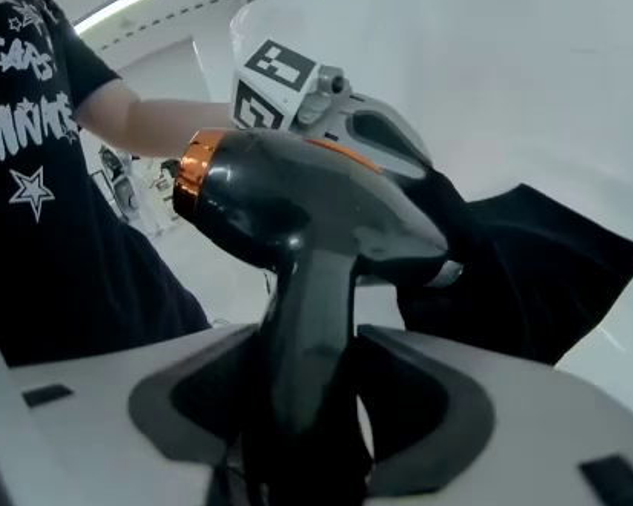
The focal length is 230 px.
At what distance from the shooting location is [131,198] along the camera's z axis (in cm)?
179.3

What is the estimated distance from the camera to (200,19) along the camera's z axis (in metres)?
1.945

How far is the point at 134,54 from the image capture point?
1858 mm

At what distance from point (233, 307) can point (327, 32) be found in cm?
176.9

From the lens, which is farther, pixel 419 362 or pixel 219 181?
pixel 219 181

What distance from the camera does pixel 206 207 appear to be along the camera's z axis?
10.1 cm

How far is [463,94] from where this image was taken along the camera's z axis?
0.434m

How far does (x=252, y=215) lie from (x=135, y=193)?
2475 mm

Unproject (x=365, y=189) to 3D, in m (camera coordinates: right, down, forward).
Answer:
(0.024, -0.030, 0.108)

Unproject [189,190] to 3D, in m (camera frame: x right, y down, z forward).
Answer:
(-0.062, -0.029, 0.100)

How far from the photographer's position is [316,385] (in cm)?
9.2

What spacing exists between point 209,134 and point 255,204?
47 millimetres

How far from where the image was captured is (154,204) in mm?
2162

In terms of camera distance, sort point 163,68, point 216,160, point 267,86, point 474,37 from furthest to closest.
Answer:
point 163,68
point 474,37
point 267,86
point 216,160

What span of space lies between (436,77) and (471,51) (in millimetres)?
139

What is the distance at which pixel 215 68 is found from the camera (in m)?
2.470

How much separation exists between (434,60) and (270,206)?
683 mm

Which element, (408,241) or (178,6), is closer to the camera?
(408,241)

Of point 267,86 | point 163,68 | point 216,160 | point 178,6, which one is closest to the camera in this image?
point 216,160

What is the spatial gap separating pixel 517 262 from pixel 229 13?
4021mm

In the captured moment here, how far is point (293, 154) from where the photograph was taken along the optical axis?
0.102 meters

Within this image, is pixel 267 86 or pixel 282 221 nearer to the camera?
pixel 282 221

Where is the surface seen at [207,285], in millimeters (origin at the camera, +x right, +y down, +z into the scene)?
(-888, 292, 1812)
